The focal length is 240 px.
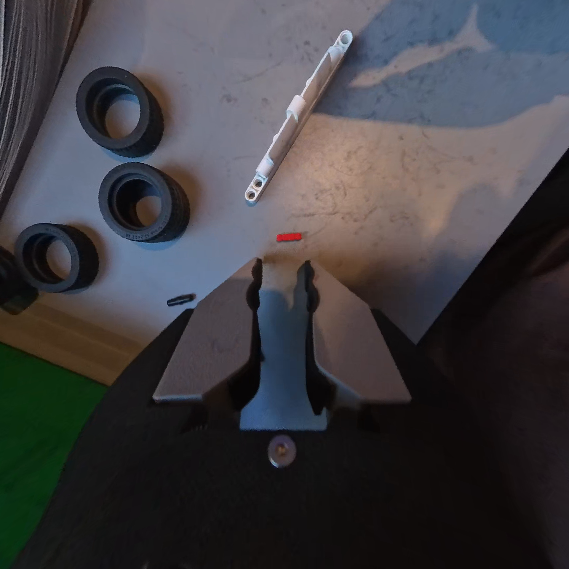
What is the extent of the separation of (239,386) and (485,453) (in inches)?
2.39

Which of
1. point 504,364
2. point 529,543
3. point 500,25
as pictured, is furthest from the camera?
point 504,364

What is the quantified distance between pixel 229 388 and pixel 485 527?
58mm

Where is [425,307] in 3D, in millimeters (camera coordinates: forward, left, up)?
(158, -93, -15)

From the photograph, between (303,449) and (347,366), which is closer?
(303,449)

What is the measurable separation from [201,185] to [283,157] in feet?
0.178

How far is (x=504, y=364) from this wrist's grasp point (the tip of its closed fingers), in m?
0.173

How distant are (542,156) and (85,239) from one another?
0.285 meters

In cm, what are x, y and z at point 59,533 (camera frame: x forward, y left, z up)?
(4.2, 4.0, -4.4)

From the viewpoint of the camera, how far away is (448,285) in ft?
0.509

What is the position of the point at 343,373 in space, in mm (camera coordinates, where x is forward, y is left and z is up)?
(70, -17, -26)

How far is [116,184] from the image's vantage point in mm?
134

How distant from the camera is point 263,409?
0.173 meters

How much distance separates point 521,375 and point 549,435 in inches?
1.33

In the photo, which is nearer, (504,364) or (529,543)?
(529,543)

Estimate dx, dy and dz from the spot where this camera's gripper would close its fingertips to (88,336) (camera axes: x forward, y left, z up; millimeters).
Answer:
(17, 138, -52)

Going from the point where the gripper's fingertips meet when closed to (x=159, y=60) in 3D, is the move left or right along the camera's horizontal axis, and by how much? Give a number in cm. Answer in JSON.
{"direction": "left", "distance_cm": 7.3}

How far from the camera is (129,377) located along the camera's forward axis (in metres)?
0.069

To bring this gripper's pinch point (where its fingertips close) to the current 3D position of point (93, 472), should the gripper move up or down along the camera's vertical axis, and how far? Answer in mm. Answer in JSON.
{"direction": "down", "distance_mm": 54}

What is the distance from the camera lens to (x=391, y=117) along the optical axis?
0.464ft

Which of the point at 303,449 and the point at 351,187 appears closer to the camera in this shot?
the point at 303,449

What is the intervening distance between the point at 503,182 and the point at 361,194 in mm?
84

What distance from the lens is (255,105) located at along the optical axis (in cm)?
14.3

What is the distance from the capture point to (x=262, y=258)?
0.516 feet

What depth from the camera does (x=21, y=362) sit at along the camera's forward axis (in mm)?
159

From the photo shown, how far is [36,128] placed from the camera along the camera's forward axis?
0.483 ft

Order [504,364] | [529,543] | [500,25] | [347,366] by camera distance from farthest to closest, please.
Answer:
[504,364] > [500,25] > [347,366] > [529,543]
